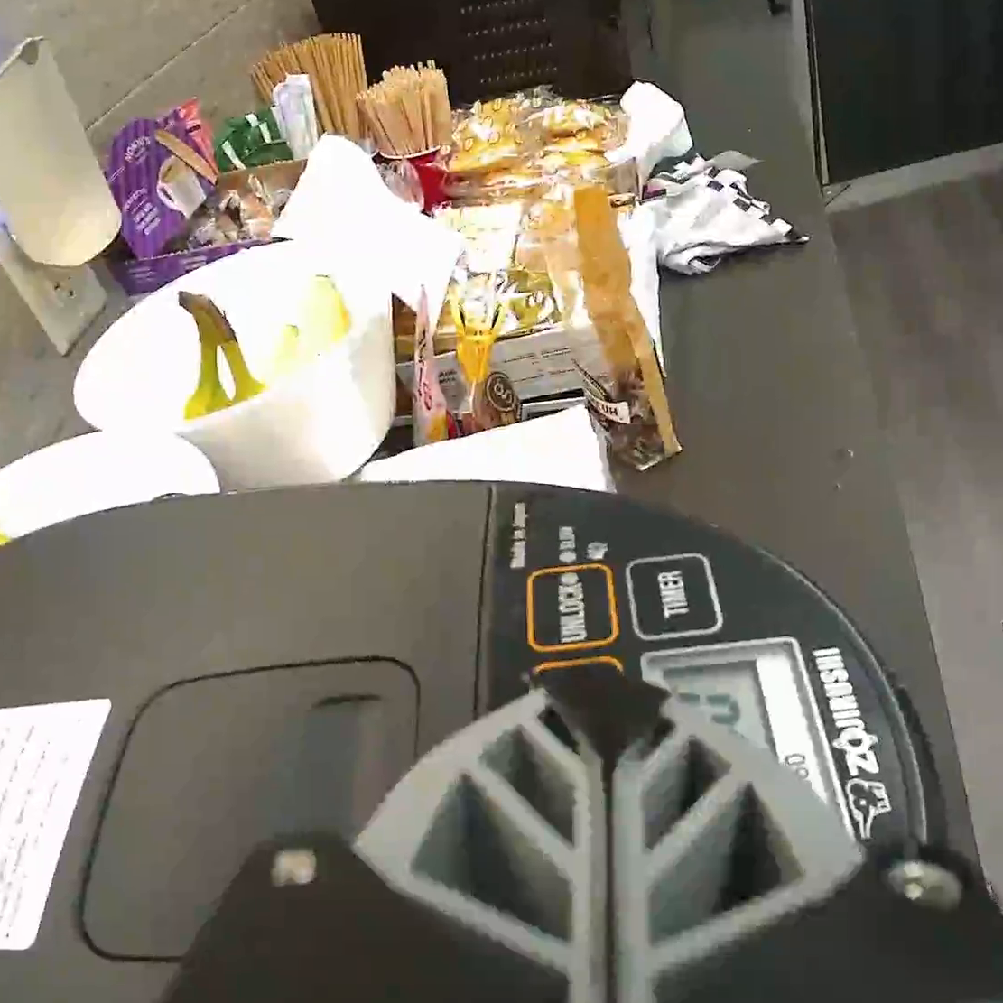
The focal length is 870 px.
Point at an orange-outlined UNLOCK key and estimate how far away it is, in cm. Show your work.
Position in the image: (572, 598)
Opposite edges: (528, 610), (616, 603)
Span in the image = √((616 − 528)² + (610 − 603)²) = 88 px
Real span ≈ 1.8 cm
Distance from the camera = focal length × real span ÷ span in the image = 870 × 1.8 ÷ 88 = 17.8 cm
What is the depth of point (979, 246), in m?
2.554
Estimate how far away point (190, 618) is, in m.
0.190
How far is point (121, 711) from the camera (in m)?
0.173
